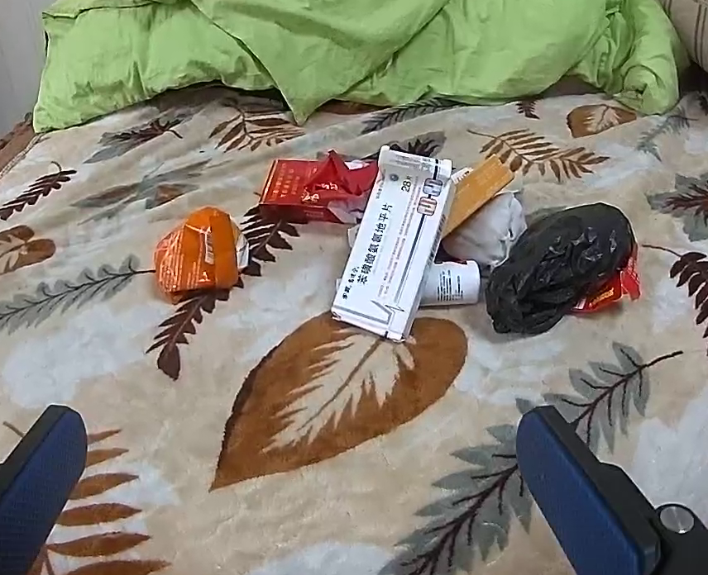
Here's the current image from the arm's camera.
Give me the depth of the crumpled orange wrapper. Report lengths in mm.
357 mm.

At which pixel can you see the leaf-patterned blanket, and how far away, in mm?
(355, 456), 256 mm

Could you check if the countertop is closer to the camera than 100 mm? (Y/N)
Not visible.

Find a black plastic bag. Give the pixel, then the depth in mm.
(562, 274), 299 mm

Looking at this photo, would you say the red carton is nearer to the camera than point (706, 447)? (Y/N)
N.

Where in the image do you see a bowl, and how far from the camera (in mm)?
Not found.

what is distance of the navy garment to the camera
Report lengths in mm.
Not in this picture.

